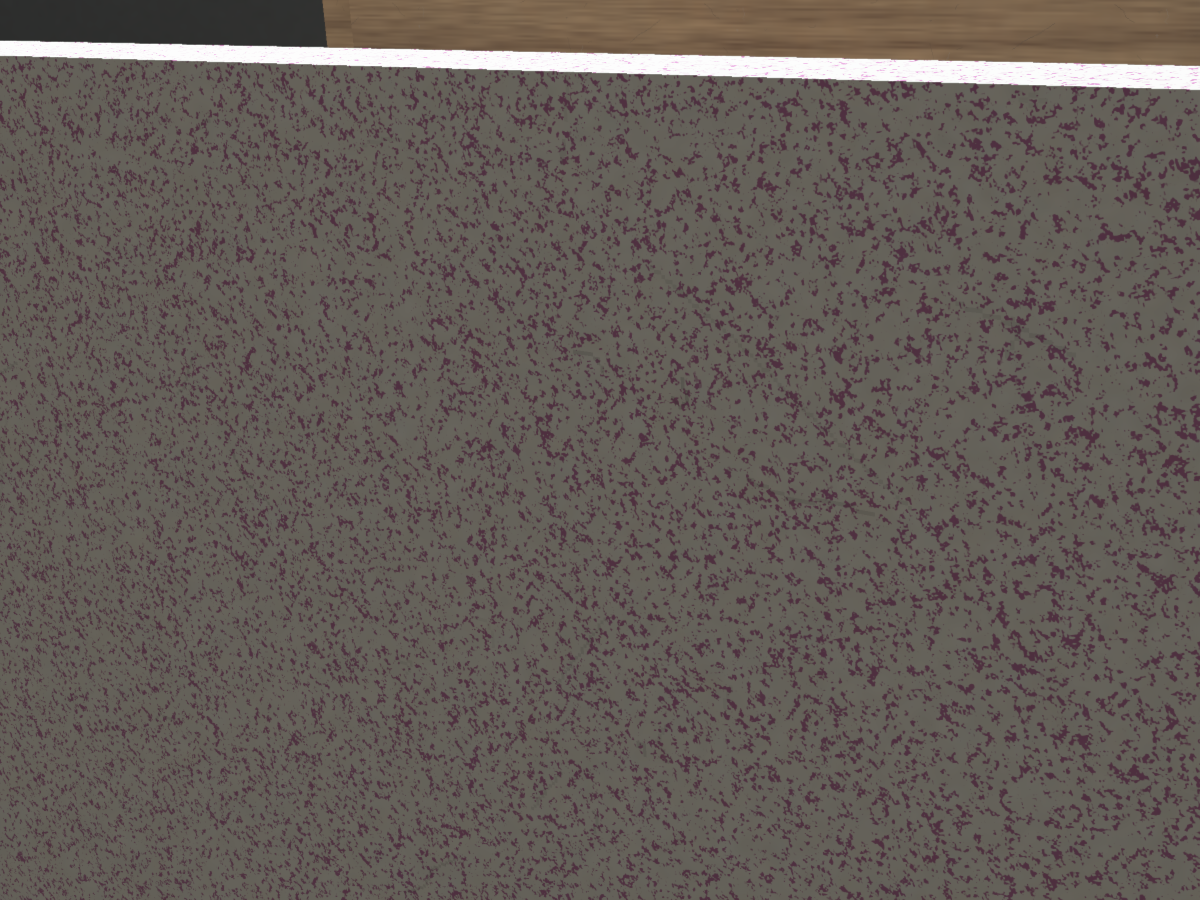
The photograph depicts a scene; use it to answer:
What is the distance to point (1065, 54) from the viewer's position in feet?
1.801

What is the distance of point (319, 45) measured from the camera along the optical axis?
4097 mm

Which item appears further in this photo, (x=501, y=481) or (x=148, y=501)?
(x=148, y=501)

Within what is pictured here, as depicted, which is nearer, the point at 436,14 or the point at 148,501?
the point at 148,501

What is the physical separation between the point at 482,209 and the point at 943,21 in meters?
0.329

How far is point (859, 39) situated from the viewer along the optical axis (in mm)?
589

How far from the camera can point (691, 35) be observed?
0.627 m

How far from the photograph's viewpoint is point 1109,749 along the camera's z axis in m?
0.246

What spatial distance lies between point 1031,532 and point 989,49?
35.5cm

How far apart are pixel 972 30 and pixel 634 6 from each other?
131 mm

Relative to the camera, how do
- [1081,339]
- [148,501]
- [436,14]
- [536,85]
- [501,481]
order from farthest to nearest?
[436,14], [148,501], [501,481], [536,85], [1081,339]

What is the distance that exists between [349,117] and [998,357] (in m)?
0.118

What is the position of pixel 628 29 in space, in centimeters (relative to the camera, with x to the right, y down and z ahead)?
(1.0, -15.2, 64.2)

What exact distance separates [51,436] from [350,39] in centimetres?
40.5

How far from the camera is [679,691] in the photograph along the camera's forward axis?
0.289 metres

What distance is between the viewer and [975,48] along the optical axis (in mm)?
566

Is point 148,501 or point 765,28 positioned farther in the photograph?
point 765,28

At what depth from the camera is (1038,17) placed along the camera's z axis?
0.550 meters

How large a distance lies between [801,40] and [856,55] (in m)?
0.021

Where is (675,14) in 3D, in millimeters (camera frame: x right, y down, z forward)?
(27, -154, 628)

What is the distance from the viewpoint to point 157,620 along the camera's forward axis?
0.368 metres

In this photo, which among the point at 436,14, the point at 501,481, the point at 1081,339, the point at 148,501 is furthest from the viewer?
the point at 436,14

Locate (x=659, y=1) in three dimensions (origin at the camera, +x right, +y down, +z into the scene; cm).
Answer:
(2.1, -15.9, 63.1)
